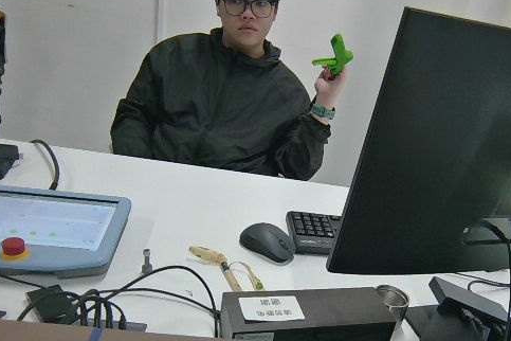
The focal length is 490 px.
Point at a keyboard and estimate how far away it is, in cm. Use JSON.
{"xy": [312, 231], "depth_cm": 94.5}
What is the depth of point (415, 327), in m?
0.767
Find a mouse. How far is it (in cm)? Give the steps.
Position in the image: (265, 239)
Endpoints: (245, 229), (293, 253)
Span in pixels = √((293 - 245)² + (253 - 229)²) = 54 px
True span ≈ 9.8 cm
Depth = focal length · true span / span in pixels = 490 · 9.8 / 54 = 88.9 cm
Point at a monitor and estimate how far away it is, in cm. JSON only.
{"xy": [495, 122], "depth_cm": 55.1}
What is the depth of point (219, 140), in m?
1.364
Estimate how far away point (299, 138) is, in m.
1.406
